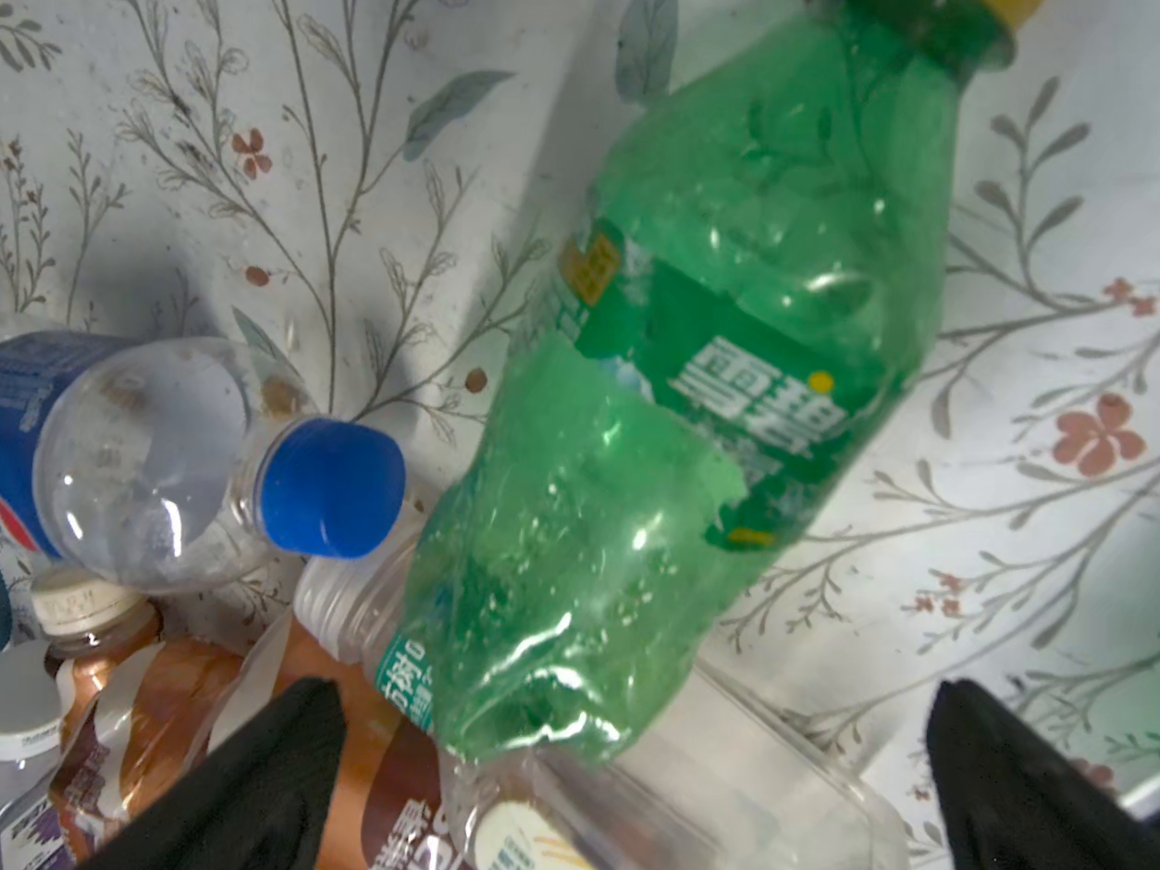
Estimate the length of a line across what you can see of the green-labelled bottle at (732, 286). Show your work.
True span ~ 5.2 cm
Endpoints: (589, 214), (914, 378)
Apparent span = sqrt((914 - 589)**2 + (378 - 214)**2) = 364 px
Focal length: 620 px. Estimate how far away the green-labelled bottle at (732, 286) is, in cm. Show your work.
Distance = focal length * true span / apparent span = 620 * 5.2 / 364 = 8.9 cm
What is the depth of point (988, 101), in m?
0.107
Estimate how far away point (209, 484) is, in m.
0.145
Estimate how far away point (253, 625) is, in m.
0.254
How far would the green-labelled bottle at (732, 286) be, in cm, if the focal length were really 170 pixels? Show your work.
Distance = focal length * true span / apparent span = 170 * 5.2 / 364 = 2.4 cm
